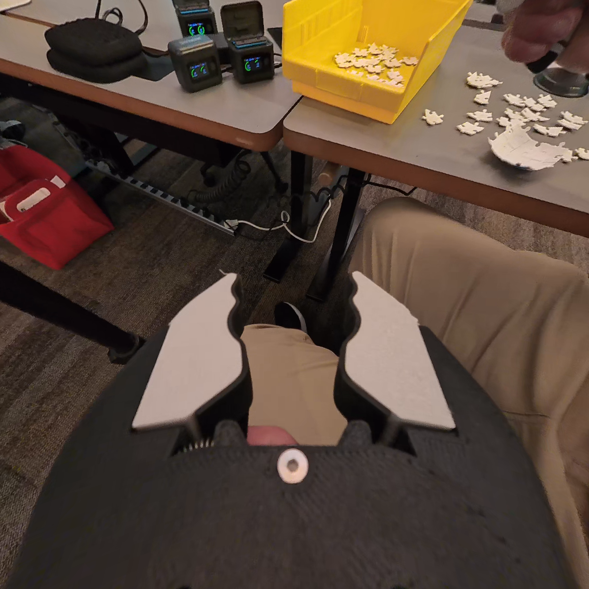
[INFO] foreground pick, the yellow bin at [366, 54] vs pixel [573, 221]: pixel [573, 221]
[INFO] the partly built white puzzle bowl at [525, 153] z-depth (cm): 35.5
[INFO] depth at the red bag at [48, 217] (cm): 92.3
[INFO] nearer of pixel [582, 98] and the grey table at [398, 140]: grey table at [398, 140]
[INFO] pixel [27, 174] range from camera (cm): 111.1
